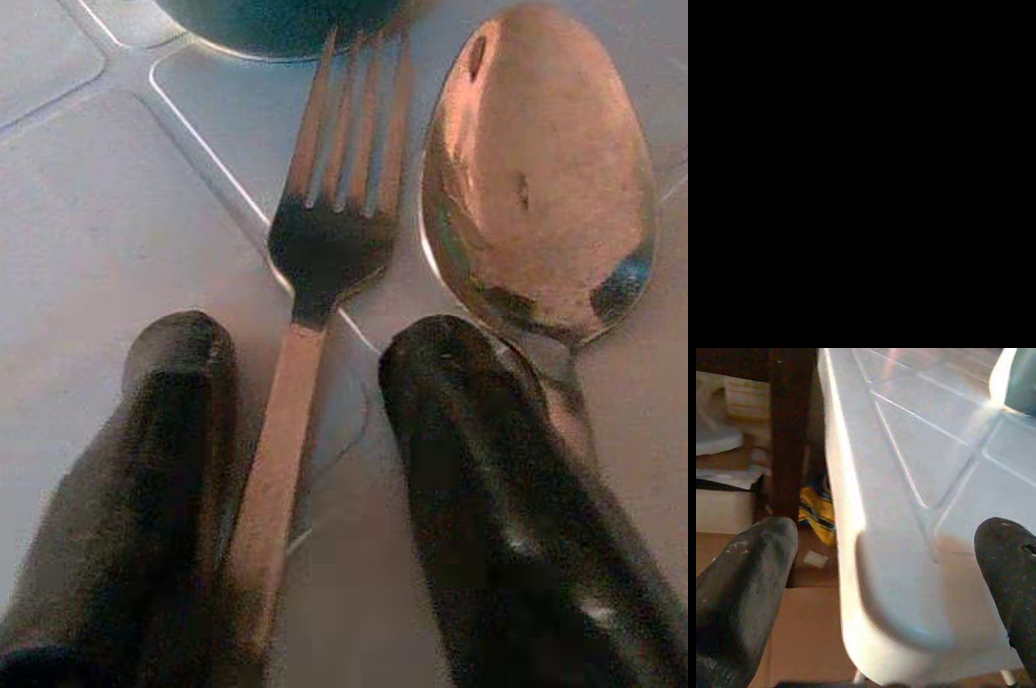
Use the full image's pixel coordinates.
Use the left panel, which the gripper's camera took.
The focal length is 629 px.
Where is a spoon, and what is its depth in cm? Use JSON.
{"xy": [541, 175], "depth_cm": 10.7}
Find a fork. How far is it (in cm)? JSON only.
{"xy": [339, 175], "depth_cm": 12.1}
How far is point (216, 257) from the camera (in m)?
0.11
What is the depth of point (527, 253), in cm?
10.5
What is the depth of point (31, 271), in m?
0.12
